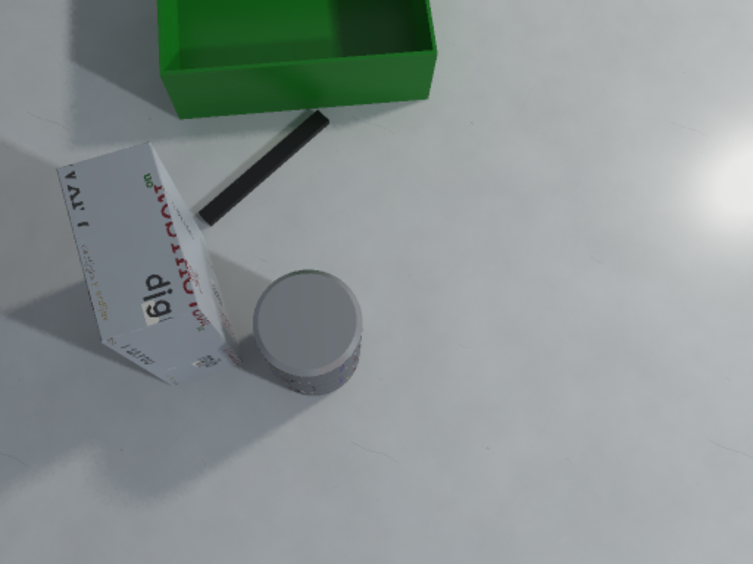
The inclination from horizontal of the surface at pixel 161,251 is 0°.
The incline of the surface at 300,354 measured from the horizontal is 0°.
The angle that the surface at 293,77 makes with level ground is 90°.
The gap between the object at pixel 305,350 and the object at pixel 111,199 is 2.1 cm.
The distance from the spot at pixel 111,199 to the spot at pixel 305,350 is 15.3 cm.
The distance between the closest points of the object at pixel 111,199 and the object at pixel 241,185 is 1.2 cm.
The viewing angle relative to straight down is 16°.
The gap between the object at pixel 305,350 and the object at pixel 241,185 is 10.2 cm.
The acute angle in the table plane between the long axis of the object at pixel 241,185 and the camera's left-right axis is 45°.
